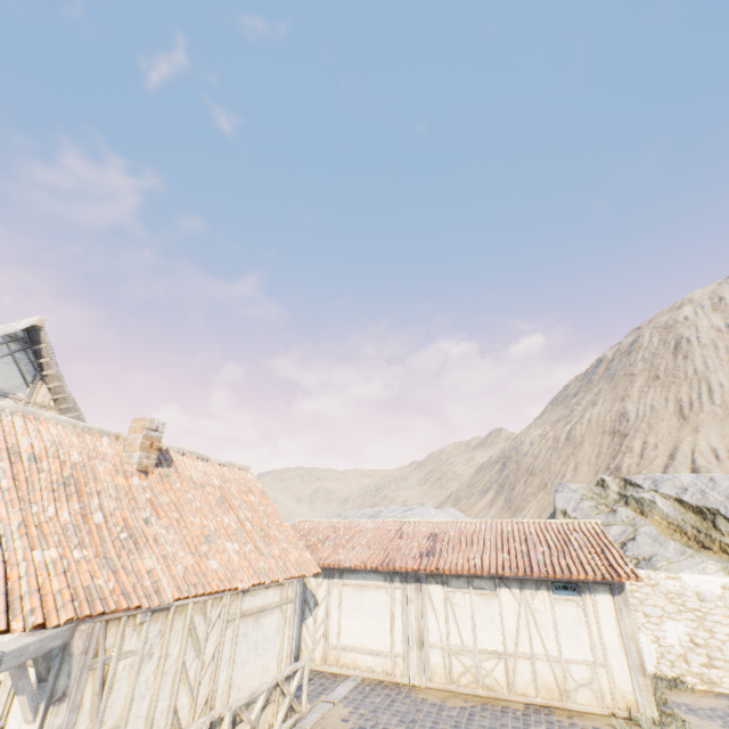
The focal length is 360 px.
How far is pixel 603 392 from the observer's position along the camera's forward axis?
6088 cm

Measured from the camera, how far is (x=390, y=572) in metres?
12.0

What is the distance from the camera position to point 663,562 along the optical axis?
1375 centimetres

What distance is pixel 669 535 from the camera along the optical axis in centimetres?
1600

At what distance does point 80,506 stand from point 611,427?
190 ft

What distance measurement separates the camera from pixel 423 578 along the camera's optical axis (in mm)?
11570

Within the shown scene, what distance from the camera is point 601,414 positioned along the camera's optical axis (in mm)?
54094

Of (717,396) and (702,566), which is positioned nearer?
(702,566)

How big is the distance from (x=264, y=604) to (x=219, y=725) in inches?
79.1

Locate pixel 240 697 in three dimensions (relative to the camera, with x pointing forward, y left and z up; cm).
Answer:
(684, 232, -626)

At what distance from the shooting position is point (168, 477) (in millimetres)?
8664

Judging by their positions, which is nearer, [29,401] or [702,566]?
[29,401]

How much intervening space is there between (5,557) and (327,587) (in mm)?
9988

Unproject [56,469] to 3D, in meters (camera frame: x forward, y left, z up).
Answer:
(6.33, 5.35, -1.83)

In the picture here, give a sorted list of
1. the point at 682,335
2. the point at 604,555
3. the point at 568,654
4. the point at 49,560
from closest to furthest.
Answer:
the point at 49,560
the point at 568,654
the point at 604,555
the point at 682,335

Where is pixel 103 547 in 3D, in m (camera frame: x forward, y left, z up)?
(5.79, 4.15, -2.90)

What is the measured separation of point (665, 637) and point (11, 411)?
18229 mm

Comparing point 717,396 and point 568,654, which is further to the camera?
point 717,396

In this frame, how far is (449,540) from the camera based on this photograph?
12.7 m

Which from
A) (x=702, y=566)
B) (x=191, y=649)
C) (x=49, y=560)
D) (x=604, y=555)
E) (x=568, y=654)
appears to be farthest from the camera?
(x=702, y=566)

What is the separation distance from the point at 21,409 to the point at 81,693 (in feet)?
16.0

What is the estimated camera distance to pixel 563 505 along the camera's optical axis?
69.6ft

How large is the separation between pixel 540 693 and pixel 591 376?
7900 cm
